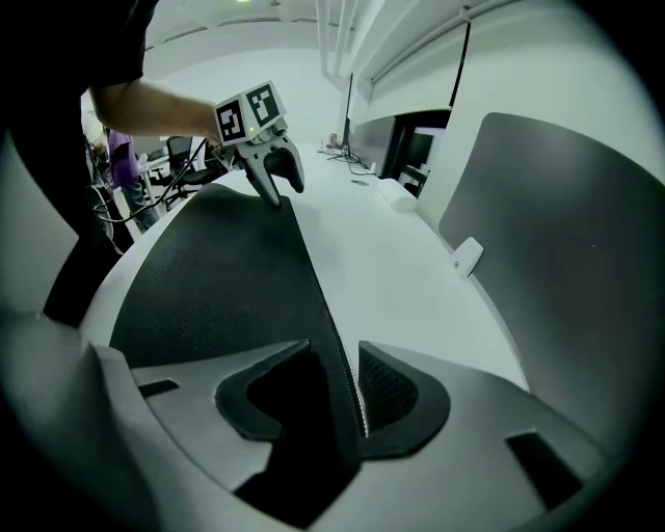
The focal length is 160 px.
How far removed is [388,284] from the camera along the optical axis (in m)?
0.18

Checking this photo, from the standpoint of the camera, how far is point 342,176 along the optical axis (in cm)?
55.2

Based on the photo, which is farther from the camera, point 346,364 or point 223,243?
point 223,243

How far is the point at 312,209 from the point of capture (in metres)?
0.30

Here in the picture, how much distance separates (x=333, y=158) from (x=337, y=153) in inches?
13.75

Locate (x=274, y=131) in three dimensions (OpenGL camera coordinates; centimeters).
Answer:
(-9.4, 20.9, -19.3)

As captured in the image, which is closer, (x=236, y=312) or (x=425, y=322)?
(x=236, y=312)

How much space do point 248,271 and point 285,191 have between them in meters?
0.28

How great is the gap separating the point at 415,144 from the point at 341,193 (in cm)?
178.4

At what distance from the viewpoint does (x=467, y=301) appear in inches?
6.93

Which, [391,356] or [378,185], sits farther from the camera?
[378,185]

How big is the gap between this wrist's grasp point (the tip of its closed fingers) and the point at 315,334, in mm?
24

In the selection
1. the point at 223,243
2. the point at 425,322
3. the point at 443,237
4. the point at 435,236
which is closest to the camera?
the point at 425,322

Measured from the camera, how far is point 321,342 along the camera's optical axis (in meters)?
0.12

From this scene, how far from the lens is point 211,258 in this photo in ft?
0.53

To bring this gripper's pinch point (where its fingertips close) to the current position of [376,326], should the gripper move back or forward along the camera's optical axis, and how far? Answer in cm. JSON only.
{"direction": "forward", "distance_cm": 3.5}

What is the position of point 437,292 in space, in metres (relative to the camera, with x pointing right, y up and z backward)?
(0.136, -0.037, -0.183)

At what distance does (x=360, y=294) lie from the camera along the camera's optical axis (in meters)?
0.17

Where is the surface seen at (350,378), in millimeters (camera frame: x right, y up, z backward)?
(13, -98, -116)

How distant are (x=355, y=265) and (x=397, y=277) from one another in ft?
0.18

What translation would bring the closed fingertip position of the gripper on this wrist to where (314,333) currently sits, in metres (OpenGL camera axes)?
(-0.011, -0.006, -0.021)

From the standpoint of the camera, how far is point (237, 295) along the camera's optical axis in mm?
137

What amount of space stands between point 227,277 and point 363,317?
14.8 centimetres

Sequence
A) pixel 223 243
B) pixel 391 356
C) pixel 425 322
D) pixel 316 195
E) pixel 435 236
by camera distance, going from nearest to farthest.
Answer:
pixel 391 356 < pixel 425 322 < pixel 223 243 < pixel 435 236 < pixel 316 195

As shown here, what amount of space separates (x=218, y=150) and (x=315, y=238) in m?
0.22

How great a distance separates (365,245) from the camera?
0.23 metres

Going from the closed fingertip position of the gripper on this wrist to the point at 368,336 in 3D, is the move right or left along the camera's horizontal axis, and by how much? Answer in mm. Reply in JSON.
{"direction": "right", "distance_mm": 37}
